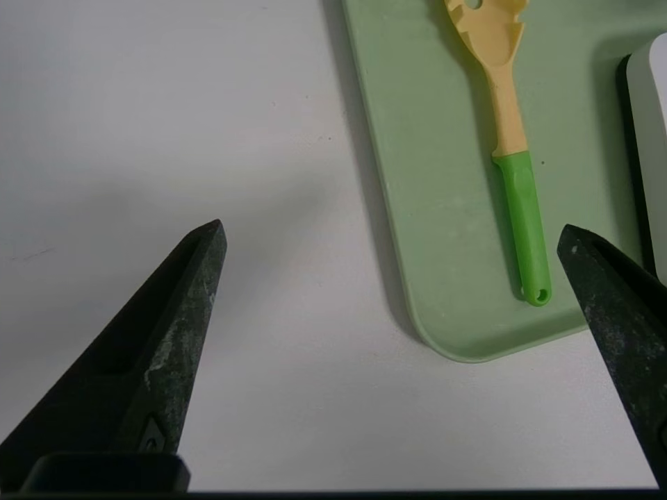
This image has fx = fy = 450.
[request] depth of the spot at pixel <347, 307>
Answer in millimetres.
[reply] 211
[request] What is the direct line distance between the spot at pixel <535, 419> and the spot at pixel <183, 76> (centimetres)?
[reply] 24.0
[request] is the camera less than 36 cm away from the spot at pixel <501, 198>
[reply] yes
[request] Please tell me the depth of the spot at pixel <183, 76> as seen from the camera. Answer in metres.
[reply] 0.194
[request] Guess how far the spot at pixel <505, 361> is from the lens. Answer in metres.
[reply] 0.226
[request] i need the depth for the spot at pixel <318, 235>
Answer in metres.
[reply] 0.207
